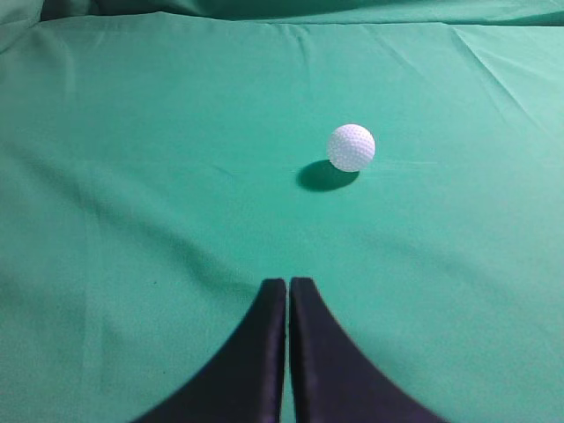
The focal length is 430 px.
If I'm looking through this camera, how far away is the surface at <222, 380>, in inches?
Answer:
2.8
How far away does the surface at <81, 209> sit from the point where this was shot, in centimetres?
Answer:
30.8
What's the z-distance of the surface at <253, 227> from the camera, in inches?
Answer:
11.9
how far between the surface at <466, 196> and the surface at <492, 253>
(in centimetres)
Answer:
5.4
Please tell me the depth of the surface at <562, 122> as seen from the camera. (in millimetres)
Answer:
412
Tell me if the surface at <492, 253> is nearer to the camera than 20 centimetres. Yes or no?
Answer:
no
